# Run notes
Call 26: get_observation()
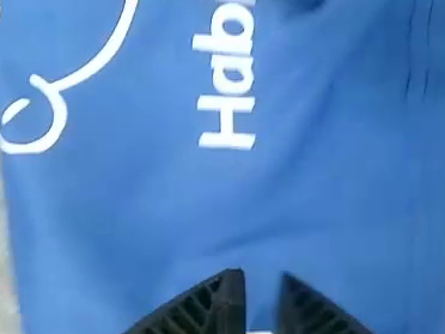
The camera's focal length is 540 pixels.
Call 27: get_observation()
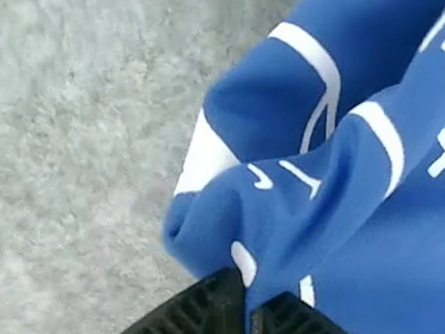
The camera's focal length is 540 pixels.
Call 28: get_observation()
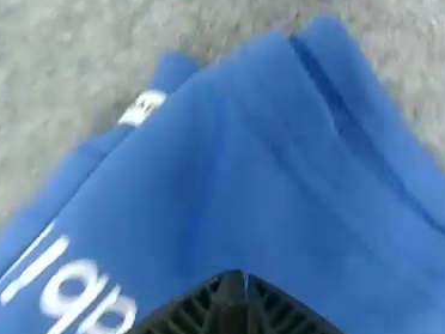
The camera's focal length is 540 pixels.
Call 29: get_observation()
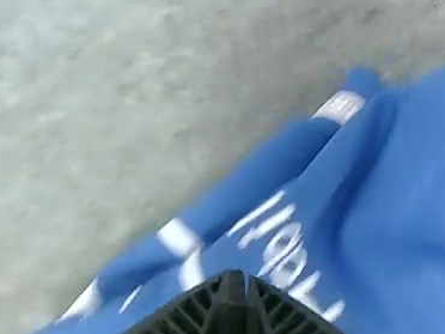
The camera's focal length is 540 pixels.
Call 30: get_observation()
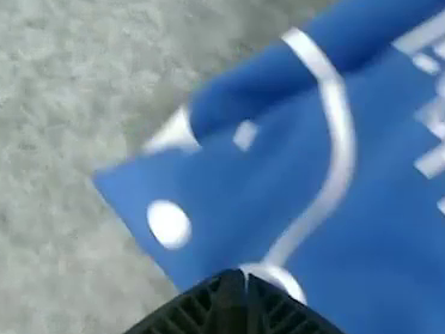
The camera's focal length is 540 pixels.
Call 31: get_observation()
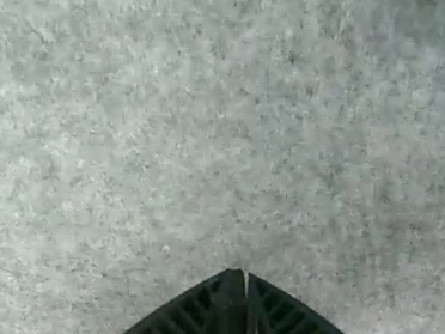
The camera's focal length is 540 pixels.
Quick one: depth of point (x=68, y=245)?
Around 23.2 cm.

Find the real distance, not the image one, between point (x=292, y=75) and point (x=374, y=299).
Around 10.4 cm.

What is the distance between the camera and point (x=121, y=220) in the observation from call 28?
Around 15.5 cm.

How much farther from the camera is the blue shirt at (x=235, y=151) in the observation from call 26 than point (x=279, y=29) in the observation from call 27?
4.5 cm.

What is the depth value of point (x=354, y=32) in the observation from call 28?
Around 18.3 cm.

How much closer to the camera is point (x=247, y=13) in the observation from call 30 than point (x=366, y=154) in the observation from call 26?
4.5 cm.

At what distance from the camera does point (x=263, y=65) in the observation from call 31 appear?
Around 18.9 cm.

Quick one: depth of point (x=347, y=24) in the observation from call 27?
Around 14.8 cm.

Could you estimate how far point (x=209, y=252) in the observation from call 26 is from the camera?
Around 20.7 cm.

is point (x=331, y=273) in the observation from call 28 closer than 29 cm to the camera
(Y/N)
Y.

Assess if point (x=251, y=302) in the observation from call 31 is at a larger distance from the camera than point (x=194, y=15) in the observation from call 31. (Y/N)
N.

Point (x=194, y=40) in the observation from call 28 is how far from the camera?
Around 18.4 cm.

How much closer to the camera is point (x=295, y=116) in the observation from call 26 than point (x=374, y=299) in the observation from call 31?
3.3 cm.

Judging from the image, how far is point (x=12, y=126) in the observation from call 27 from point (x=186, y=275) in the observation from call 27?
Around 7.7 cm.

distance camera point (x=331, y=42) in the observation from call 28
Around 17.0 cm.

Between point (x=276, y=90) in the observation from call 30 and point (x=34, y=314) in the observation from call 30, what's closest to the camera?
Point (x=276, y=90) in the observation from call 30.

